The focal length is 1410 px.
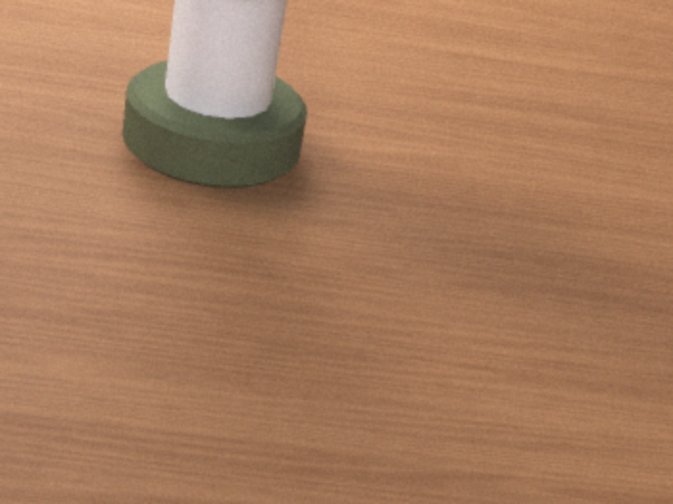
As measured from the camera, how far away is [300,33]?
3.274ft

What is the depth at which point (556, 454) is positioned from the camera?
63.3 centimetres

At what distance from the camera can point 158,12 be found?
3.241ft

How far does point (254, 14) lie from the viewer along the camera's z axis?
2.485ft

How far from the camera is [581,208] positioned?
0.84 m

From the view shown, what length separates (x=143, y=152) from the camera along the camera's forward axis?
789mm

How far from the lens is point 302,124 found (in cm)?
80.5
